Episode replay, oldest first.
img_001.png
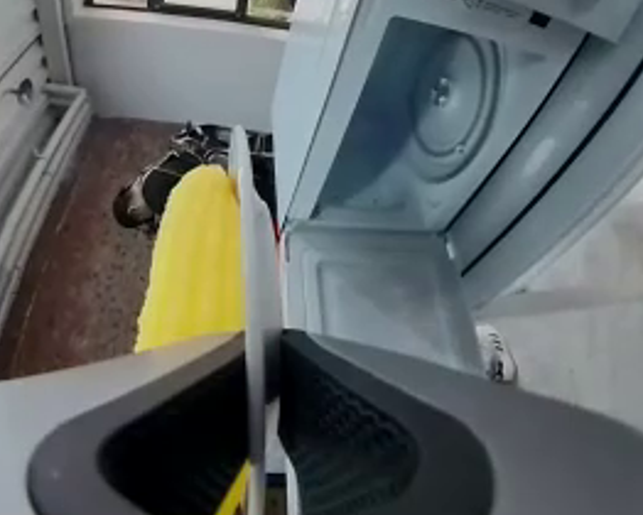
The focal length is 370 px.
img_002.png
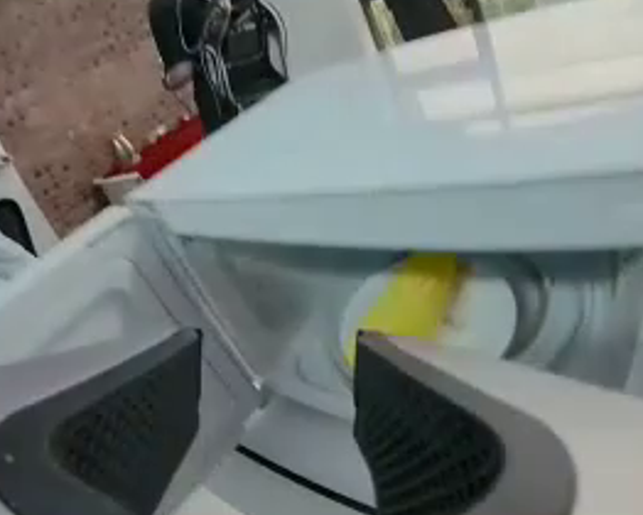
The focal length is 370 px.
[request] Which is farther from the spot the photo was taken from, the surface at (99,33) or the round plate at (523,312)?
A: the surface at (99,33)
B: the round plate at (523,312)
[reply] A
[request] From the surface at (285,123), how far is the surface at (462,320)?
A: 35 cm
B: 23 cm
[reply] B
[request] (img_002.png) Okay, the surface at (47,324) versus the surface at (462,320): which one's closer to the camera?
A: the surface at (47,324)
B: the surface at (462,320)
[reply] A
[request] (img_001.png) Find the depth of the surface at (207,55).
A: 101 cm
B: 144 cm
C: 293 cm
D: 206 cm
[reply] C
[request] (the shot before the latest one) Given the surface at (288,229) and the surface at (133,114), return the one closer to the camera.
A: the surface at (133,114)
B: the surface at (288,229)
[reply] B
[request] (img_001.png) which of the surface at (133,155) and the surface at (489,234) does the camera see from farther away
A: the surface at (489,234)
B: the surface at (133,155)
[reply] B
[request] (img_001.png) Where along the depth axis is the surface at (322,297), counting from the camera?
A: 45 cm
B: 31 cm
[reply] A
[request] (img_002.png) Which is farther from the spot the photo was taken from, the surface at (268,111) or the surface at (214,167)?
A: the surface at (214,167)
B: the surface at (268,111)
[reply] B
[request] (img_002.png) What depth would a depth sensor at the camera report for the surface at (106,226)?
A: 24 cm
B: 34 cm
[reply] A
